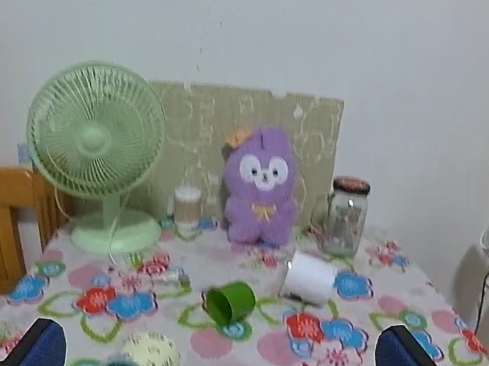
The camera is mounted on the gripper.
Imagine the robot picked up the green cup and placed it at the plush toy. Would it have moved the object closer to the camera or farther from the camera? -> Farther.
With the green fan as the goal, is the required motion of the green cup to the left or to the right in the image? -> Left.
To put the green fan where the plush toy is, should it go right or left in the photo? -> Right.
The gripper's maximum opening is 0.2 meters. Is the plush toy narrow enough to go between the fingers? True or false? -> True.
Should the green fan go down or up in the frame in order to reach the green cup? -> Down.
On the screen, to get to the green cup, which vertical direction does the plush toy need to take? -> Down.
